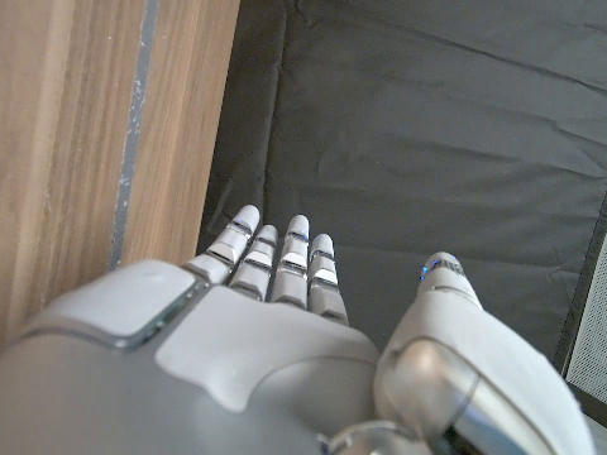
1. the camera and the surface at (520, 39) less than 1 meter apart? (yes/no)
yes
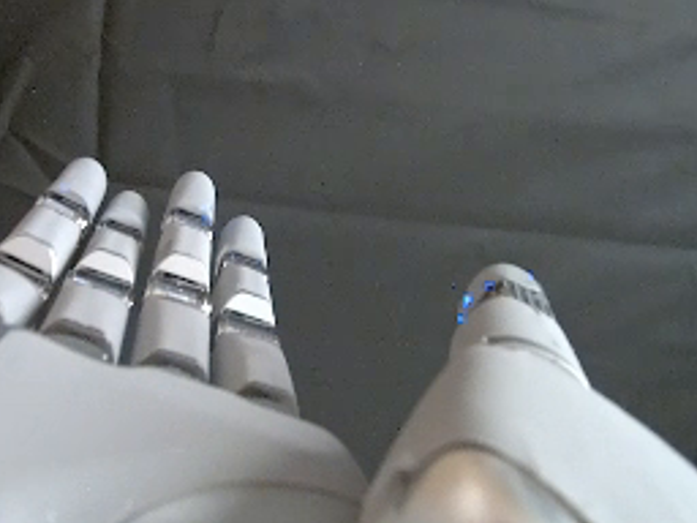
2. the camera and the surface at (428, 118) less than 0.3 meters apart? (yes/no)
no
